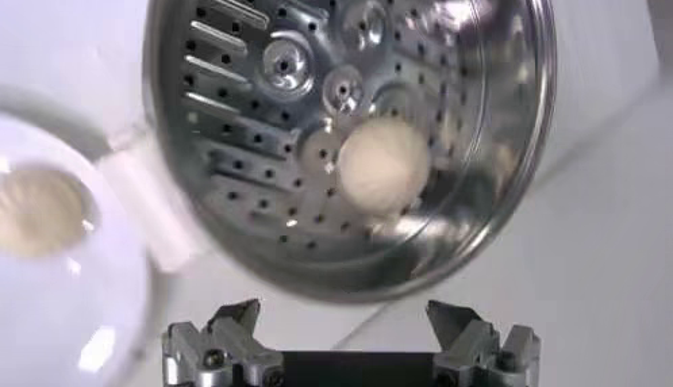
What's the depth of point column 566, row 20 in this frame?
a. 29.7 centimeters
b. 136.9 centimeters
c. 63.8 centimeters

c

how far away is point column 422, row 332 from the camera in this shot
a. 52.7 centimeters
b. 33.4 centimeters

a

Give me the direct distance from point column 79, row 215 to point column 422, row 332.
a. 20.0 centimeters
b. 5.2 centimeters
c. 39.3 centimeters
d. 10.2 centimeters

c

